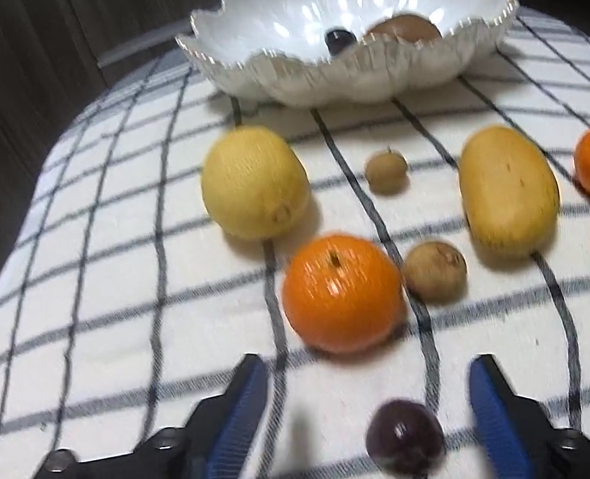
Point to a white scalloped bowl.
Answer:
(256, 52)

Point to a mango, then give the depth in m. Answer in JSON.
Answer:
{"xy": [507, 198], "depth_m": 0.155}

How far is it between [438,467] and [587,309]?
9.6cm

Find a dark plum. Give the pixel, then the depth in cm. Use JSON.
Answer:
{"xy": [403, 434], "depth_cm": 11.1}

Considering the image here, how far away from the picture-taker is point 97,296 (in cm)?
22.0

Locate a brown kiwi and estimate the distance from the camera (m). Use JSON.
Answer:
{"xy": [402, 27], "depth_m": 0.240}

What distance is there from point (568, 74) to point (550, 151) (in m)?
0.13

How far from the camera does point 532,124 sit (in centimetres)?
22.9

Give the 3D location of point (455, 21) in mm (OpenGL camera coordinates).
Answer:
(143, 211, -317)

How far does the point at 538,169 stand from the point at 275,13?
33.6 centimetres

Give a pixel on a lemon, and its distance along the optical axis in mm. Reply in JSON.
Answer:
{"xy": [254, 181], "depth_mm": 180}

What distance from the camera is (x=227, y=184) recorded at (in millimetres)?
183

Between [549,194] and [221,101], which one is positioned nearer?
[549,194]

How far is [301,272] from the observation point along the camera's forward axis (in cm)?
14.9

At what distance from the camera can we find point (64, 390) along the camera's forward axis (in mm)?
181

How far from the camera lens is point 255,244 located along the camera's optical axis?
21.3cm

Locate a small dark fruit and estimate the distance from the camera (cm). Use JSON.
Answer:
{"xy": [338, 38], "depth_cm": 31.4}

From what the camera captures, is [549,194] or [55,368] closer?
[549,194]

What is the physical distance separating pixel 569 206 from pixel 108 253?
27.7cm

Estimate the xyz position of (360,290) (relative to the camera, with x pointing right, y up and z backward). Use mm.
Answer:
(23, -18, -139)

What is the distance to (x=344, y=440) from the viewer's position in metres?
0.14

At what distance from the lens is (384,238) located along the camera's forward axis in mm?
195

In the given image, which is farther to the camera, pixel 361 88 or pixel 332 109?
pixel 332 109
